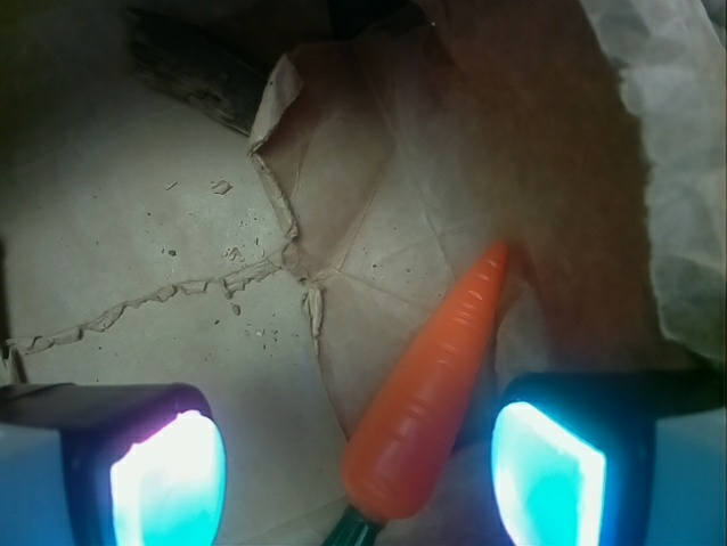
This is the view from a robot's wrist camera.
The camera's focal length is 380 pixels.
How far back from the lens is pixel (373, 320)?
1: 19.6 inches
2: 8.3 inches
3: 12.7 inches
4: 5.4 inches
4: 5.4 inches
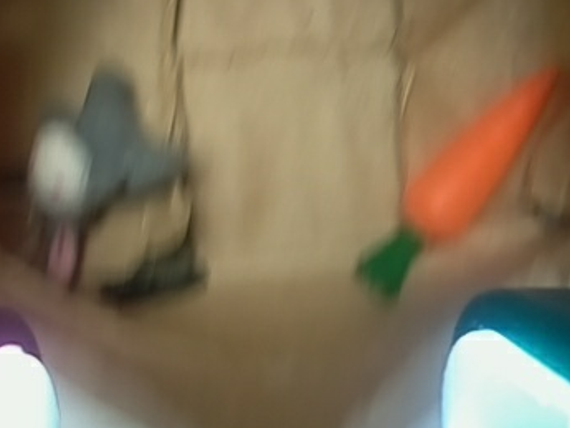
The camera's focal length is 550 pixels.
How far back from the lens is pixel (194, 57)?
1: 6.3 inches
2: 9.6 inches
2: 9.6 inches
